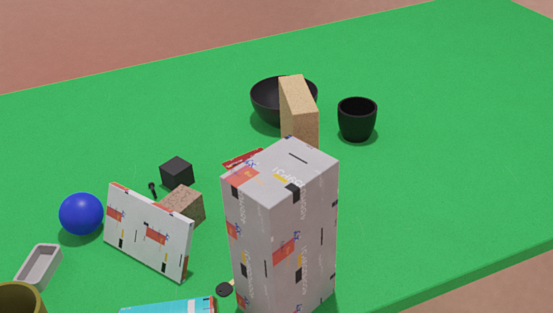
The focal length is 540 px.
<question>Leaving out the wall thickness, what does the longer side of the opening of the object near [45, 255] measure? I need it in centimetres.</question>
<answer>6.7 centimeters</answer>
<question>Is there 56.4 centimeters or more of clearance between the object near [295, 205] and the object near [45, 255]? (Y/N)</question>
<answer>N</answer>
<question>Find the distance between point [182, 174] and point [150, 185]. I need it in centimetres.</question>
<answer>6.3 centimeters</answer>
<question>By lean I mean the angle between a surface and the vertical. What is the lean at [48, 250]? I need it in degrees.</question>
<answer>2 degrees</answer>
